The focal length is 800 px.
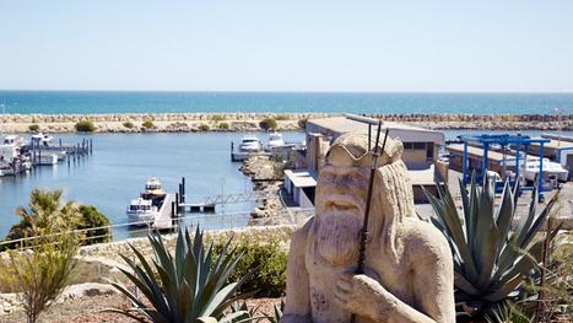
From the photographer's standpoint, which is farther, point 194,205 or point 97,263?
point 194,205

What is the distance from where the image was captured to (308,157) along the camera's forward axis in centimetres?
4360

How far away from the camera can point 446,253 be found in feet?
19.0

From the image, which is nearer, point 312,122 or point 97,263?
point 97,263

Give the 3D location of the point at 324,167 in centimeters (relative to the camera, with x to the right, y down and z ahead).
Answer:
(28, 5, 598)

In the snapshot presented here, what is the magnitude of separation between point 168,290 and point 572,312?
3582 millimetres

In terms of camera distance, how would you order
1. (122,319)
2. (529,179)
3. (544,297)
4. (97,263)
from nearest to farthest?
(544,297) → (122,319) → (97,263) → (529,179)

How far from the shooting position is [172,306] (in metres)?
7.55

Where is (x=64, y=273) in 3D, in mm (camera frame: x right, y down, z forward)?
(-2592, 1303, 9302)

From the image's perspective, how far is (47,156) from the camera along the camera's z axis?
73922 mm

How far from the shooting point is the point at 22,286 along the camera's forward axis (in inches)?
362

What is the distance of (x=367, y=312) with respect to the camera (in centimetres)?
561

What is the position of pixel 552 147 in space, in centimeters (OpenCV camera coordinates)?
(1600, -81, 4895)

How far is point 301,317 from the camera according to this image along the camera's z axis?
5996mm

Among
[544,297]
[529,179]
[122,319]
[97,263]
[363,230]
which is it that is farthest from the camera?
[529,179]

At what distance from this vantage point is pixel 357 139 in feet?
19.4

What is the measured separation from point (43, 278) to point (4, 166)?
197ft

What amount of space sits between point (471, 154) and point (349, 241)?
4070 cm

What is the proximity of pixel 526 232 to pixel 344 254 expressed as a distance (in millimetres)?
3814

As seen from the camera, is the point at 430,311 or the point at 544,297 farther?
the point at 544,297

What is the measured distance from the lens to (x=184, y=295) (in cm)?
740

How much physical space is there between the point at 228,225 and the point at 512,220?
2443 centimetres

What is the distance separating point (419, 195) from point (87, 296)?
18879 millimetres
